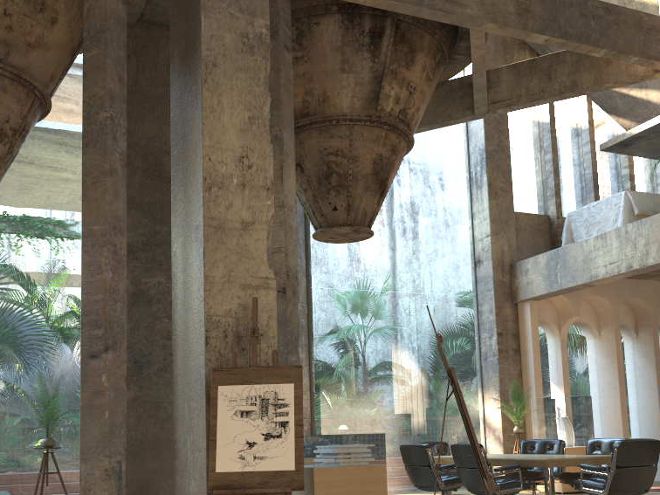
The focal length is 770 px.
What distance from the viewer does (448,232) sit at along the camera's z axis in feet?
194

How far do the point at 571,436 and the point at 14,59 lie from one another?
44870 millimetres

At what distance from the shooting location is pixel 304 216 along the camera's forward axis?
13.2m

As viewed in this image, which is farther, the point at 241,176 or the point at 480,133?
the point at 480,133

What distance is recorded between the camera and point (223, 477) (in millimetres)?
5363

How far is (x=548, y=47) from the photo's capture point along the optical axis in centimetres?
1519

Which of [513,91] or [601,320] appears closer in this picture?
[513,91]

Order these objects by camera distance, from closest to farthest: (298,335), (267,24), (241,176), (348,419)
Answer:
1. (241,176)
2. (267,24)
3. (298,335)
4. (348,419)

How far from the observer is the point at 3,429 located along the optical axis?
36035 millimetres

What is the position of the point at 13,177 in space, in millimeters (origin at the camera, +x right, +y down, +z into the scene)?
(-18837, -4133, 45894)

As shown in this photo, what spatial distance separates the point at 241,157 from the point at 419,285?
50558 millimetres

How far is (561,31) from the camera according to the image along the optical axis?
9.81m

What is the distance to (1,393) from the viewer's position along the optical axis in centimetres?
4028

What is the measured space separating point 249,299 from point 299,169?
4044 millimetres

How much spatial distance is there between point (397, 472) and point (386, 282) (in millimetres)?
12763

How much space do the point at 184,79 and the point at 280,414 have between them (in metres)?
3.29

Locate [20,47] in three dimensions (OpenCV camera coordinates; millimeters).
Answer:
(-3236, -2073, 8224)

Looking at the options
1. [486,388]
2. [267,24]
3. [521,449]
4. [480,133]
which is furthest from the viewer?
[480,133]

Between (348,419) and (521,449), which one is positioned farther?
(348,419)

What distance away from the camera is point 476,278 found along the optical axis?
14.4 m

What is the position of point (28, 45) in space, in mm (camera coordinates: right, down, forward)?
(-3180, -2109, 8298)

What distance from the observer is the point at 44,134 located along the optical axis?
4514 centimetres

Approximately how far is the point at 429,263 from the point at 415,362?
816cm
